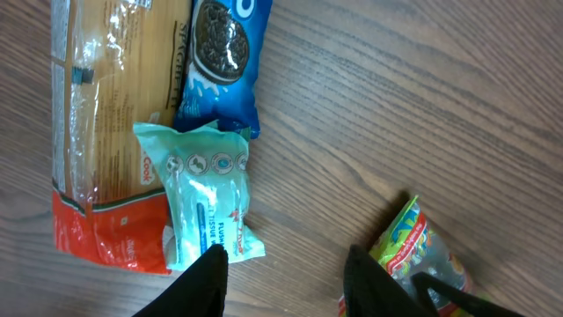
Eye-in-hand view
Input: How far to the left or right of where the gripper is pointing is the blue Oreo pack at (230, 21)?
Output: 0.030 metres to the left
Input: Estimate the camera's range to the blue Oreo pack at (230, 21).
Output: about 0.168 metres
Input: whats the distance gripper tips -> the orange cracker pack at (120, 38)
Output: about 0.145 metres
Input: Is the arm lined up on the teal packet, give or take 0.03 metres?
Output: no
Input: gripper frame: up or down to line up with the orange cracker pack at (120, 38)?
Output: up
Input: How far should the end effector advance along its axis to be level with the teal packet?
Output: about 0.092 metres
